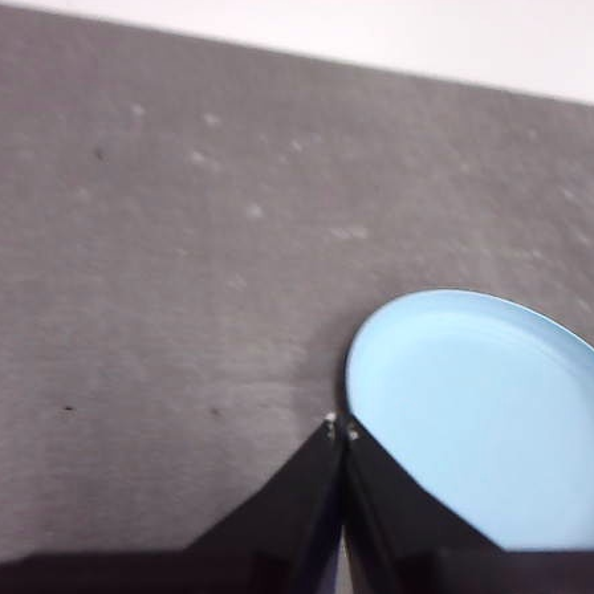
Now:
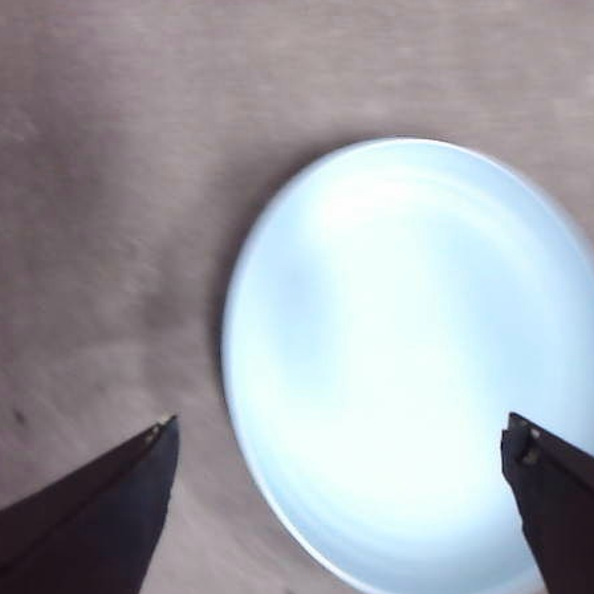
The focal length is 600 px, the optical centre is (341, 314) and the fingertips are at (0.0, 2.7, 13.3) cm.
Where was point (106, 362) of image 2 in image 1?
[270, 391]
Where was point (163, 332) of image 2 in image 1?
[305, 382]
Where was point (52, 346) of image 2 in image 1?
[237, 379]
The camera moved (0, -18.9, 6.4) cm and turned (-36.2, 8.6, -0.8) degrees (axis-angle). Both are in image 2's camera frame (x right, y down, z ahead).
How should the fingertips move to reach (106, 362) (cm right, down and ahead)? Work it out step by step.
In image 1: (270, 391)
Lens distortion: small
Corrected for the turn = (270, 391) rotated by (36.2, -8.6, 0.8) degrees = (158, -24)
Shift in y = -24 - 362 = -386 px
Pixels from centre = -24 - 314 = -338 px
Depth = (focal length × move down - pixels from centre × move ahead) / shift = (600 × (-18.9) - (-338) × 6.4) / (-386) = (-11340 - (-2163.2)) / (-386) = -9176.8 / (-386) = 23.8 cm
Right of the camera = (x - centre x) × depth / focal length = (106 - 341) × 23.8 / 600 = -9.3 cm
Down from the camera = (y - centre y) × depth / focal length = (362 - 314) × 23.8 / 600 = 1.9 cm
Offset = (right, down, depth) - fingertips = (-9.3, 1.9, 23.8) - (0.0, 2.7, 13.3) = (-9.3, -0.8, 10.5) cm
Between the fingers? no
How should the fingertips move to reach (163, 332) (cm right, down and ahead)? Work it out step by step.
In image 1: (305, 382)
Lens distortion: small
Corrected for the turn = (305, 382) rotated by (36.2, -8.6, 0.8) degrees = (199, -34)
Shift in y = -34 - 332 = -366 px
Pixels from centre = -34 - 314 = -348 px
Depth = (focal length × move down - pixels from centre × move ahead) / shift = (600 × (-18.9) - (-348) × 6.4) / (-366) = (-11340 - (-2227.2)) / (-366) = -9112.8 / (-366) = 24.9 cm
Right of the camera = (x - centre x) × depth / focal length = (163 - 341) × 24.9 / 600 = -7.4 cm
Down from the camera = (y - centre y) × depth / focal length = (332 - 314) × 24.9 / 600 = 0.7 cm
Offset = (right, down, depth) - fingertips = (-7.4, 0.7, 24.9) - (0.0, 2.7, 13.3) = (-7.4, -2.0, 11.6) cm
Between the fingers? no
